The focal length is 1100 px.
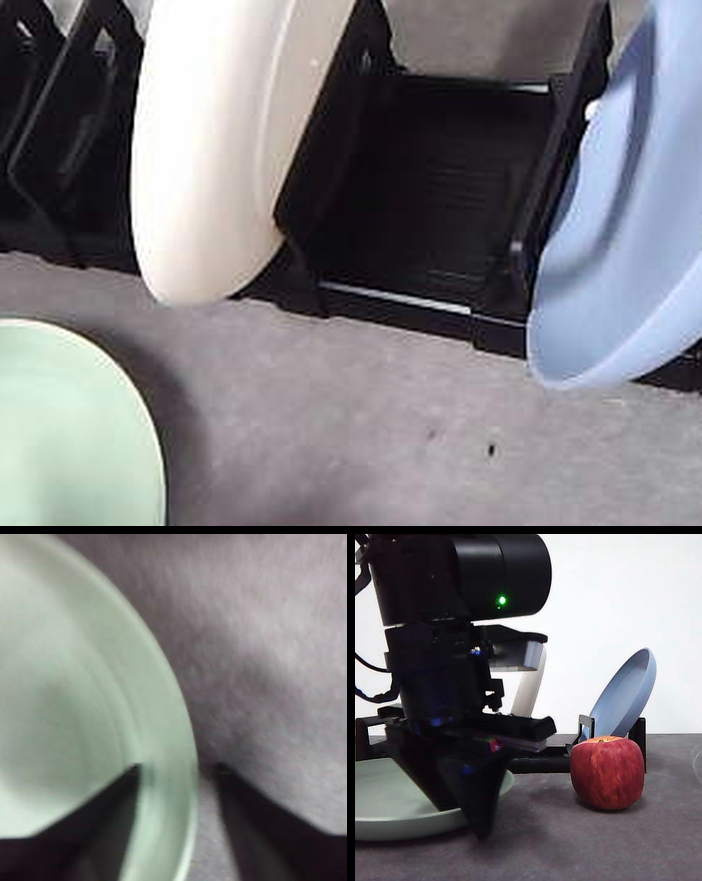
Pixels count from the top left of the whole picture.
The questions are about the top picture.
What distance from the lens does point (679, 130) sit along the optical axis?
0.429 metres

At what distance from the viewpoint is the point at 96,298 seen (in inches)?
20.49

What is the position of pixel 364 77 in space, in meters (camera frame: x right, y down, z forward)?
(0.005, -0.077, 0.473)

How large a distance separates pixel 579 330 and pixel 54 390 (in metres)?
0.234

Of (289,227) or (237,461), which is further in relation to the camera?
(237,461)

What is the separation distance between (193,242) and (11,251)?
226 mm

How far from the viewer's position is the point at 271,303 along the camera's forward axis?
0.484 metres

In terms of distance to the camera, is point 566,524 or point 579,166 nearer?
point 566,524

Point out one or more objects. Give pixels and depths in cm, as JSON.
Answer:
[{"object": "cream-white plate", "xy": [254, 35], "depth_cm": 33.4}, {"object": "rack", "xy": [437, 193], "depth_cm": 48.2}]

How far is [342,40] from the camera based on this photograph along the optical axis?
0.442 metres

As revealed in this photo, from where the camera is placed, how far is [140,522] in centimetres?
43.9

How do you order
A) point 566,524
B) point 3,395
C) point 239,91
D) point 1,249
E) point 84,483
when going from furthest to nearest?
point 1,249
point 3,395
point 84,483
point 566,524
point 239,91

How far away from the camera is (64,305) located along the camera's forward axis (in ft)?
1.719

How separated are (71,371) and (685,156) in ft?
0.870

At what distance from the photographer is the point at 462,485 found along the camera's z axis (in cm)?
42.3

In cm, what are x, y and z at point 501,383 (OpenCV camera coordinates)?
(5.8, 4.8, 43.9)

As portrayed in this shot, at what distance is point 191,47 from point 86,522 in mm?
230

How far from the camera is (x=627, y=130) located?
17.76 inches
